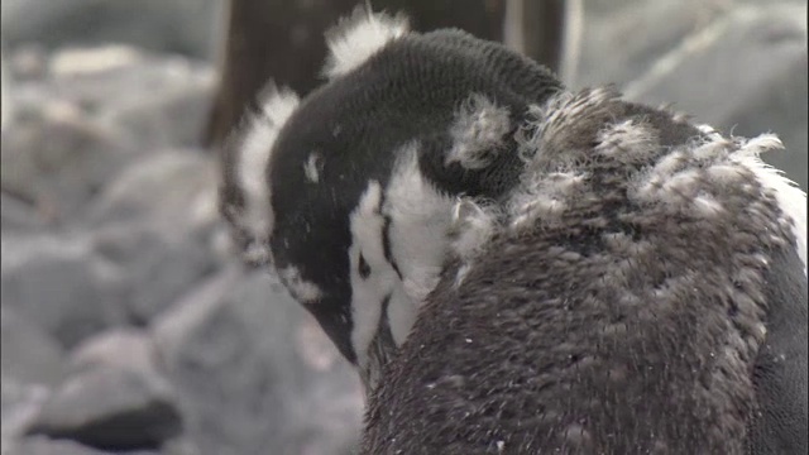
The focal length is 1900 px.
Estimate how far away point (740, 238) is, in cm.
72.3
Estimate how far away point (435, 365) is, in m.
0.718
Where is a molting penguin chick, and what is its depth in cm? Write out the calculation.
Pixel: (377, 172)
Edges: (293, 293), (468, 36)
Span in pixels = √((468 − 293)² + (293 − 36)²) = 311 px
Physical span ≈ 13.0 cm
Depth = focal length × physical span / span in pixels = 1900 × 13.0 / 311 = 79.4 cm
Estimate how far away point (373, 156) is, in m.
0.786
